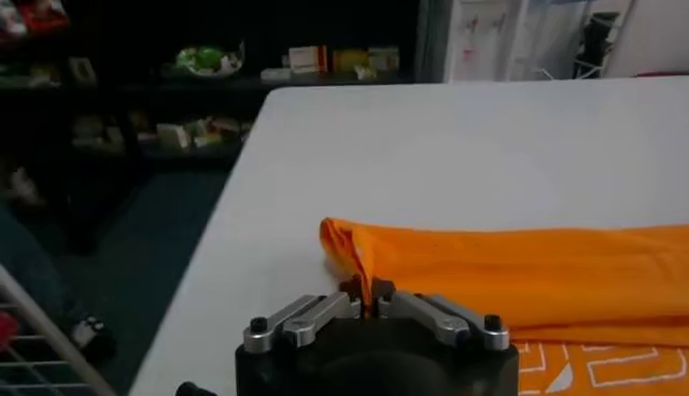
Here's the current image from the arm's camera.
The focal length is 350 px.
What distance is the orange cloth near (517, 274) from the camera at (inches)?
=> 10.4
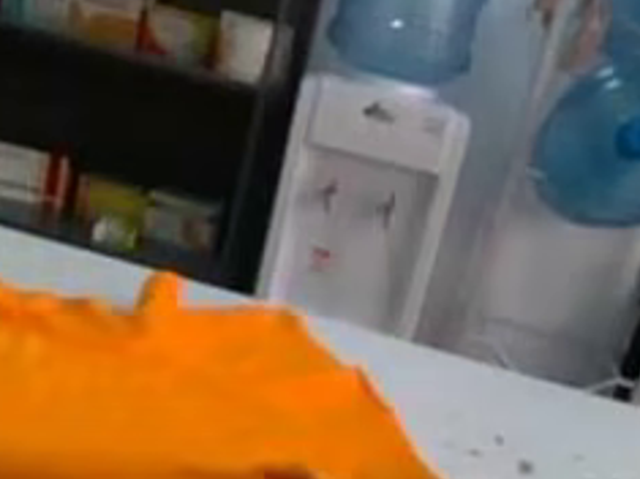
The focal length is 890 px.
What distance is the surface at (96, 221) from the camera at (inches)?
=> 74.8
